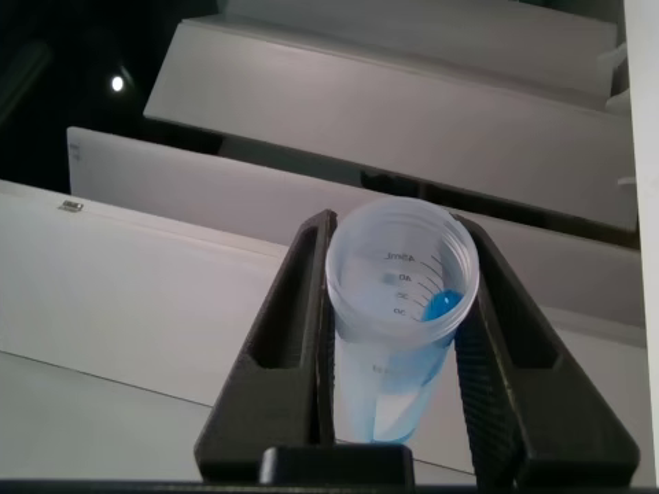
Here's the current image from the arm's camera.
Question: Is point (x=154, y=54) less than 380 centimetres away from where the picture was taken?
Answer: Yes.

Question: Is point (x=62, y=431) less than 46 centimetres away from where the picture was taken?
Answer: No.

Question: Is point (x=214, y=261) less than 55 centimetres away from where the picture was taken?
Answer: No.

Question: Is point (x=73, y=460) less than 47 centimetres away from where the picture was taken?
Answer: No.

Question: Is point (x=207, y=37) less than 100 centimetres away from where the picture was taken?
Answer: No.

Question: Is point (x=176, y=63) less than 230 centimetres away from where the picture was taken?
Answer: Yes.

